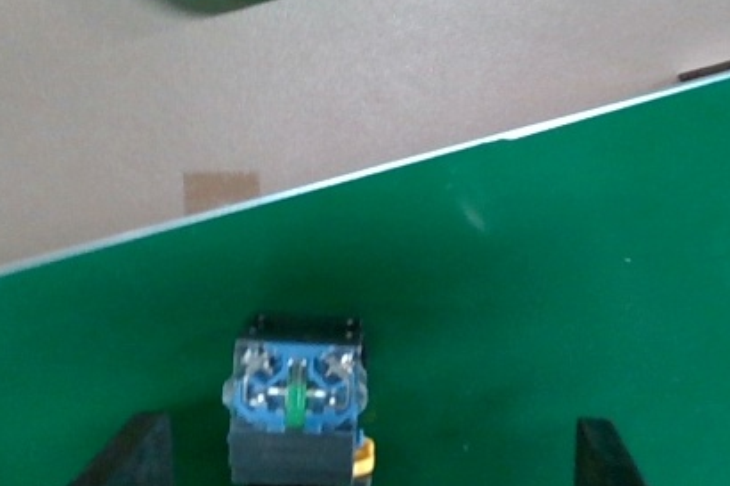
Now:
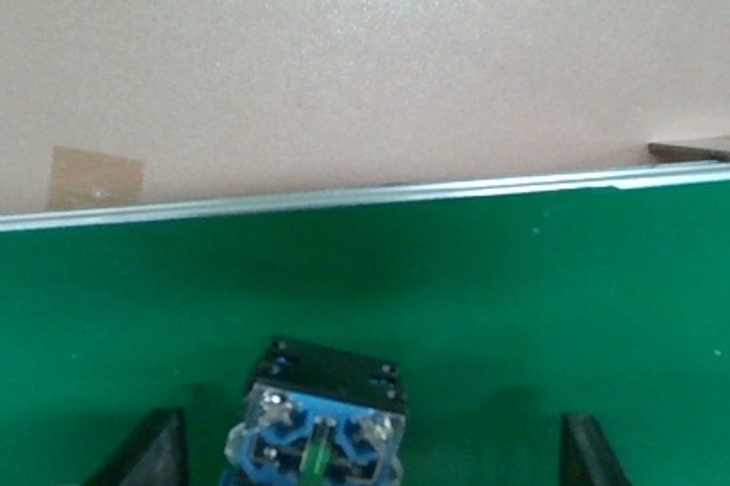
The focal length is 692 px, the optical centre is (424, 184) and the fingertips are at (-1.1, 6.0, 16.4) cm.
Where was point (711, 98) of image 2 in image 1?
[724, 26]
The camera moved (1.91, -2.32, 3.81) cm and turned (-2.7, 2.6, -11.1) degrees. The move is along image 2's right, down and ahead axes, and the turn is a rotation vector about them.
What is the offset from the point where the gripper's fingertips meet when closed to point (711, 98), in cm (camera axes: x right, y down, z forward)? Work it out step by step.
In image 1: (724, 26)
Lens distortion: small
With the camera's turn undone = (724, 26) rotated by (2.7, -2.6, 11.1) degrees = (718, 52)
Disparity in y = 52 − 98 = -46 px
Pixels from centre = 52 − 184 = -132 px
Depth = (focal length × move down − pixels from centre × move ahead) ÷ disparity = (692 × (-2.32) − (-132) × 3.81) ÷ (-46) = (-1605.44 − (-502.92)) ÷ (-46) = -1102.52 ÷ (-46) = 24.0 cm
Right of the camera = (x − centre x) × depth ÷ focal length = (711 − 424) × 24.0 ÷ 692 = 10.0 cm
Down from the camera = (y − centre y) × depth ÷ focal length = (98 − 184) × 24.0 ÷ 692 = -3.0 cm
Offset = (right, down, depth) − fingertips = (10.0, -3.0, 24.0) − (-1.1, 6.0, 16.4) = (11.1, -9.0, 7.6) cm
If I closed now, would that point be between the fingertips? no
